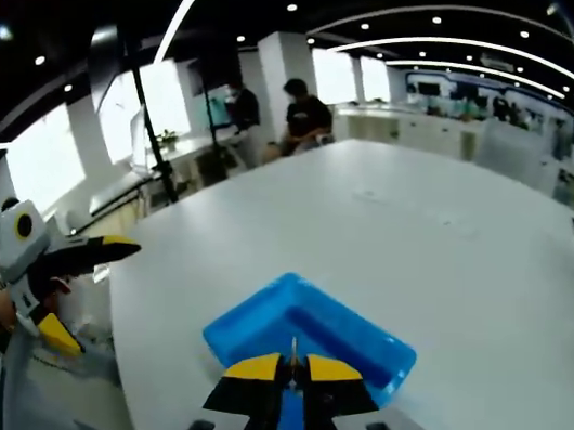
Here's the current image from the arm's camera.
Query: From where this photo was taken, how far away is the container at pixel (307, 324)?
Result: About 243 mm from the camera.
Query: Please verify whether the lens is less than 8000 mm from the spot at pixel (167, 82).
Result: yes
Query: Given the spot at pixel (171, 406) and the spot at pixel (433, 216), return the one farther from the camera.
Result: Probably the spot at pixel (433, 216).
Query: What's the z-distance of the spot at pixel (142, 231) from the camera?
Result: Roughly 566 mm.
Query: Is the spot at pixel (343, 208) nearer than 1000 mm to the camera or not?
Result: yes
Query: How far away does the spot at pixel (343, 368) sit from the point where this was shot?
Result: The depth is 81 mm.
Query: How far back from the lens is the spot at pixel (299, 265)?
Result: The camera is 344 mm from the spot at pixel (299, 265).
